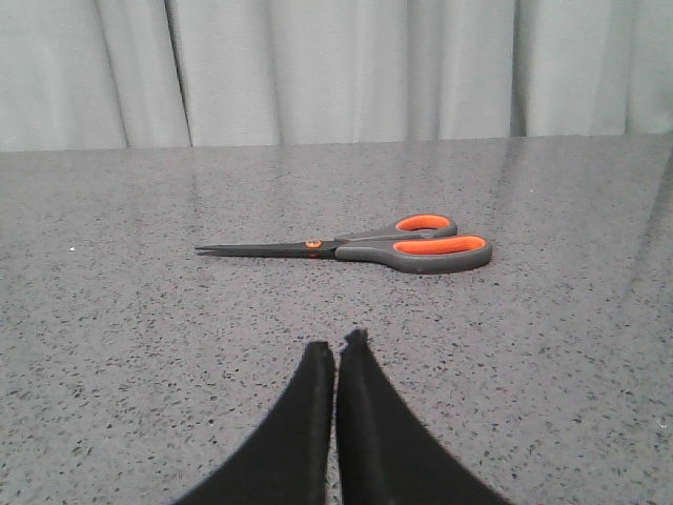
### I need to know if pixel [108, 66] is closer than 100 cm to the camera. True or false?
true

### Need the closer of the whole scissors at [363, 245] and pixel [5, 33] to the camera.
the whole scissors at [363, 245]

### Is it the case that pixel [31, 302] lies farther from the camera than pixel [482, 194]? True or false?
false

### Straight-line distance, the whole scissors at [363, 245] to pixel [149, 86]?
36.1 cm

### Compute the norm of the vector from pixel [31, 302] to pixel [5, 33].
37.9 cm

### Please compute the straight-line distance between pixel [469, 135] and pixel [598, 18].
19.1 cm

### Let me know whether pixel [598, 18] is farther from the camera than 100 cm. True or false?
false

